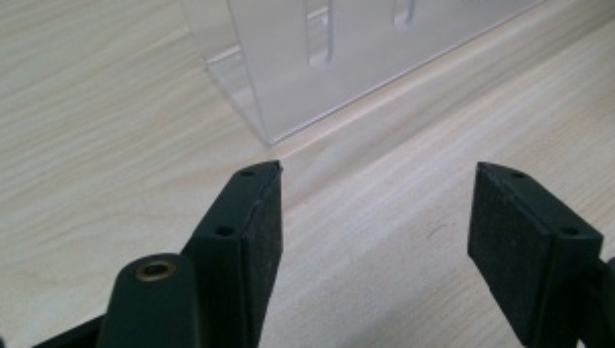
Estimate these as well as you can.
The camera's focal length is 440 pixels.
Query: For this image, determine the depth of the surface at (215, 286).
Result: about 3.1 inches
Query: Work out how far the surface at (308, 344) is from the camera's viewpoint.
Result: about 5.3 inches
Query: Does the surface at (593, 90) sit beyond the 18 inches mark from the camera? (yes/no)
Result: no
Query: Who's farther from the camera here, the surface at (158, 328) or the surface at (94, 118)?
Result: the surface at (94, 118)
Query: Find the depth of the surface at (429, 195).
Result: about 6.4 inches
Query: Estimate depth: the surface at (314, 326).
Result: about 5.4 inches
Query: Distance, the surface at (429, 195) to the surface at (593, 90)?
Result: about 3.8 inches
